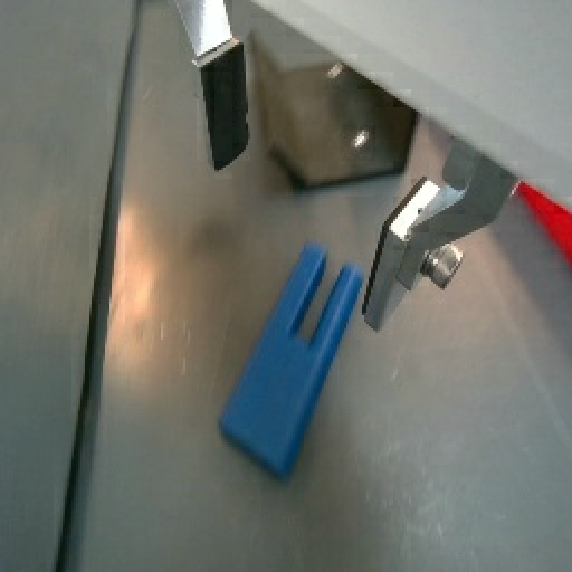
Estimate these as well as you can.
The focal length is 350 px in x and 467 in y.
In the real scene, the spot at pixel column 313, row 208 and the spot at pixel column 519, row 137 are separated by 7.9in, point to point.
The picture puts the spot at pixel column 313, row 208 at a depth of 10.0in.
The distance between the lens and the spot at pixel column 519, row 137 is 2.2in.
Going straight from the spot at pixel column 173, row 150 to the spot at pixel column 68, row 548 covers 8.6in.
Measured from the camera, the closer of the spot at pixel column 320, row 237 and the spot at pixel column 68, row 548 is the spot at pixel column 68, row 548.
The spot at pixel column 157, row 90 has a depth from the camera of 13.0in.
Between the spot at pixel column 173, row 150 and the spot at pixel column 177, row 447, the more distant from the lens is the spot at pixel column 173, row 150.
